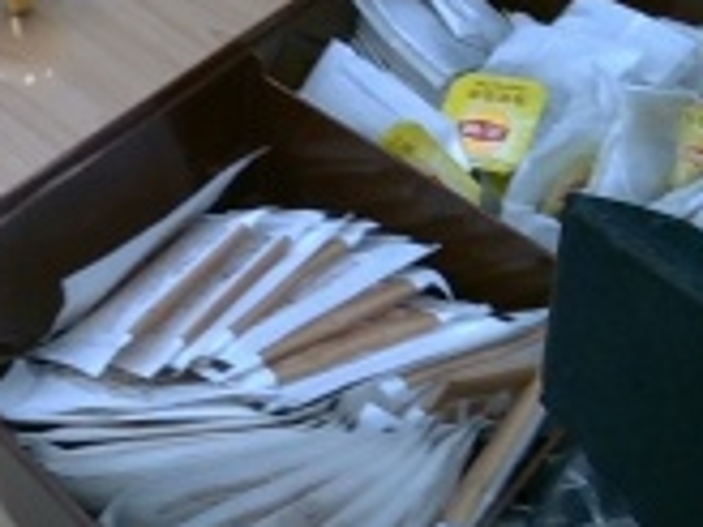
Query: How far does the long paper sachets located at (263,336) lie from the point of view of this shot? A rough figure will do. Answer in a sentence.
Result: From the look of it, the long paper sachets located at (263,336) are 23 centimeters from the camera.
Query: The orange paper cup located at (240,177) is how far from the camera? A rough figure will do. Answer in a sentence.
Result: The camera can't see the orange paper cup from here.
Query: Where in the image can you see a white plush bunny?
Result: This photo doesn't show any white plush bunny.
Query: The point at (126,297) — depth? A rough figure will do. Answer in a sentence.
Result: From where the picture was taken, the point at (126,297) is about 23 centimeters away.
